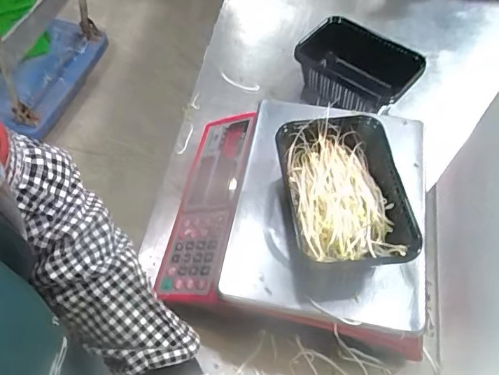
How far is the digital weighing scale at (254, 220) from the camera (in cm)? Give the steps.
Edges: (154, 281), (426, 281)
Real span ≈ 35.2 cm
Span in the image = 426 - 154 = 272 px
Focal length ≈ 450 px
Distance = focal length * real span / span in the image = 450 * 35.2 / 272 = 58.2 cm
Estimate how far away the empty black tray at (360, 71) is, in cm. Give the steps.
Edges: (296, 61), (426, 62)
Real span ≈ 21.2 cm
Span in the image = sqrt((426 - 296)^2 + (62 - 61)^2) = 130 px
Distance = focal length * real span / span in the image = 450 * 21.2 / 130 = 73.4 cm
